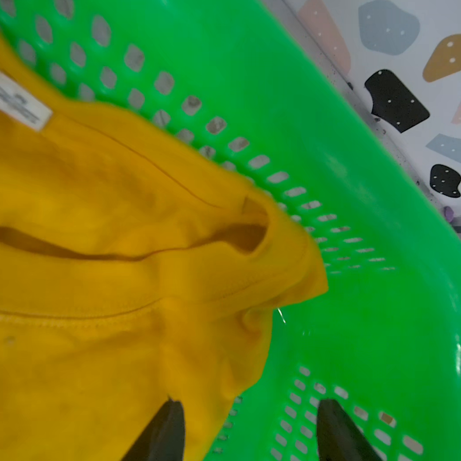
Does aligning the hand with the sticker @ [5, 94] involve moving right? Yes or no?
No
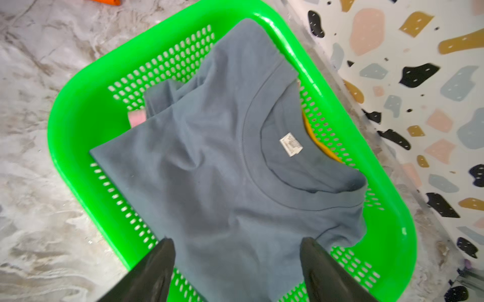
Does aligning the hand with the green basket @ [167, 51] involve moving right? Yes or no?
No
